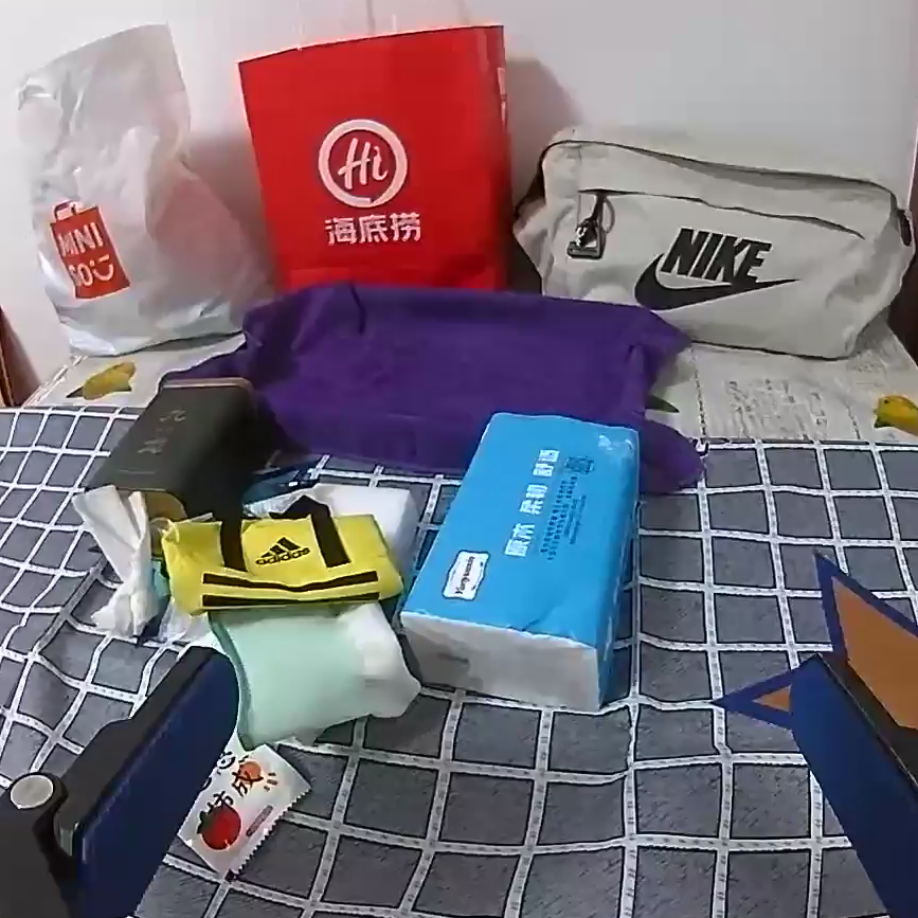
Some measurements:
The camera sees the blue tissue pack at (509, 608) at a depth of 27.3 centimeters.
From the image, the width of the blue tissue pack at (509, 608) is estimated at 9.1 centimeters.
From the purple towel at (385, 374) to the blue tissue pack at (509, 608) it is 30.5 centimeters.
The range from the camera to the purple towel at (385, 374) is 52.6 centimeters.
